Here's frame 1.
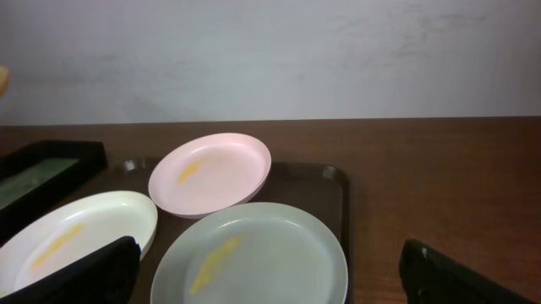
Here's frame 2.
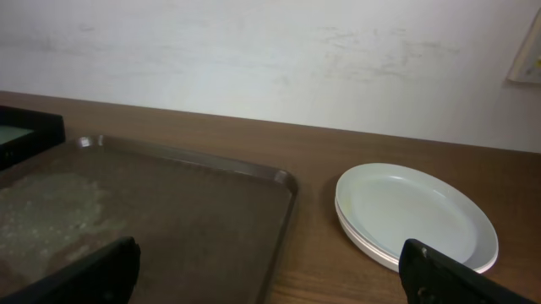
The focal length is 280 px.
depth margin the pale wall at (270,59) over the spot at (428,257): 48.9 cm
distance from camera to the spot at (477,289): 6.1 cm
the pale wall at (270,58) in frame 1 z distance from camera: 57.2 cm
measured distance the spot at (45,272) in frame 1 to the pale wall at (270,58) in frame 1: 49.7 cm
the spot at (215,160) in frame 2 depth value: 45.2 cm
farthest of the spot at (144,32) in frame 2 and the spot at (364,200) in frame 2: The spot at (144,32) in frame 2
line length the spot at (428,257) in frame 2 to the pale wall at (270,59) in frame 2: 53.8 cm
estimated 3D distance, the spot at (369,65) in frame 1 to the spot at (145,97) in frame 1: 52.6 cm
